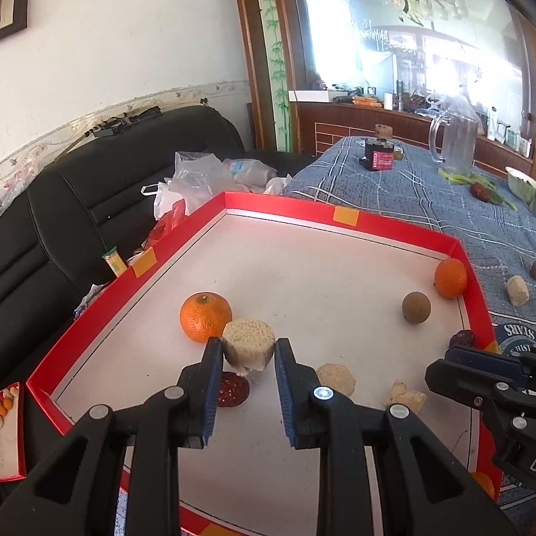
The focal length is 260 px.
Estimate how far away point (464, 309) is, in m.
0.149
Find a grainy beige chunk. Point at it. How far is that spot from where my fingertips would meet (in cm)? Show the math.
Where the fingertips would meet: at (248, 345), depth ≈ 13.1 cm
Grainy beige chunk: at (248, 345), depth ≈ 10.9 cm
Ahead = object depth - fingertip depth = 10.9 - 13.1 = -2.2 cm
Right of the fingertips ≈ 0.0 cm
Down from the fingertips ≈ -0.6 cm
Distance = √(ahead² + right² + down²) = √((-2.2)² + 0.0² + (-0.6)²) = 2.3 cm
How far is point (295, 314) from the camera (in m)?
0.165
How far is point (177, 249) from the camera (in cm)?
21.5
